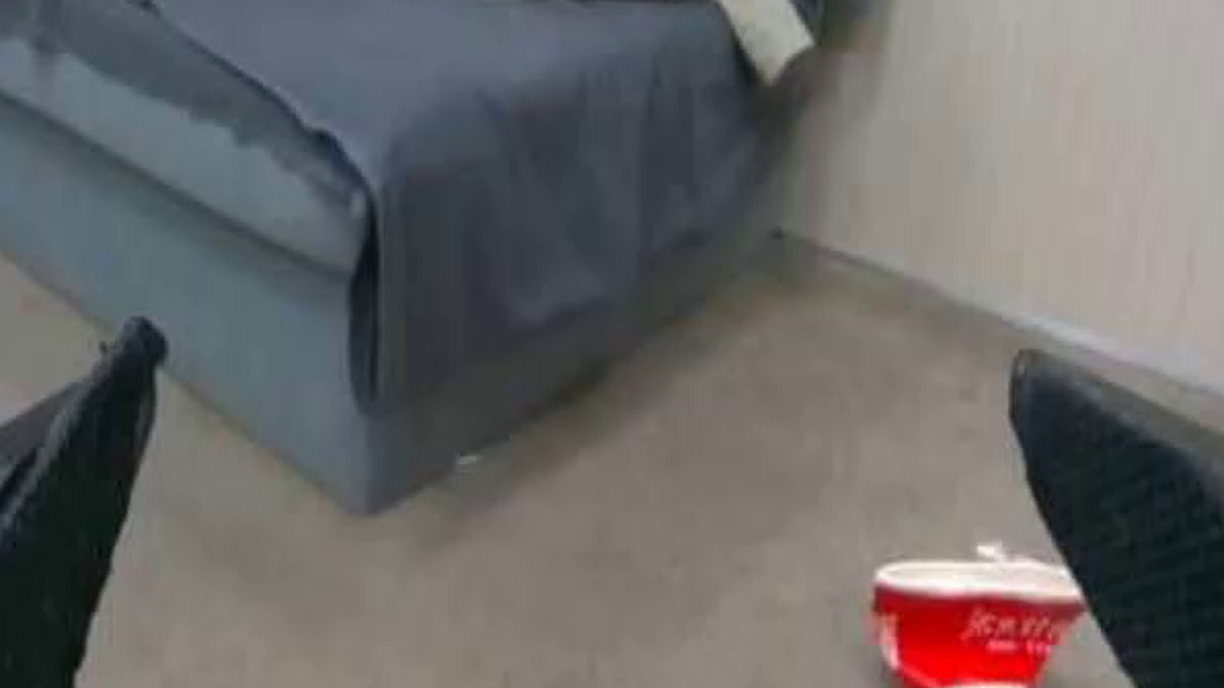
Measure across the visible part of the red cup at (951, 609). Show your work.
Real size: about 12.3 cm
Endpoints: (887, 567), (1042, 669)
Apparent size = sqrt((1042 - 887)^2 + (669 - 567)^2) = 186 px
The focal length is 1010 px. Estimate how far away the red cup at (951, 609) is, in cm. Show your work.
Distance from the camera = focal length * real size / apparent size = 1010 * 12.3 / 186 = 66.8 cm
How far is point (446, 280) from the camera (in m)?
0.763
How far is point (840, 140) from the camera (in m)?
1.283
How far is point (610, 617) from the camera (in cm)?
77.9
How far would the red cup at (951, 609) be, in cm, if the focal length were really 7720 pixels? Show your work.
Distance from the camera = focal length * real size / apparent size = 7720 * 12.3 / 186 = 510.5 cm
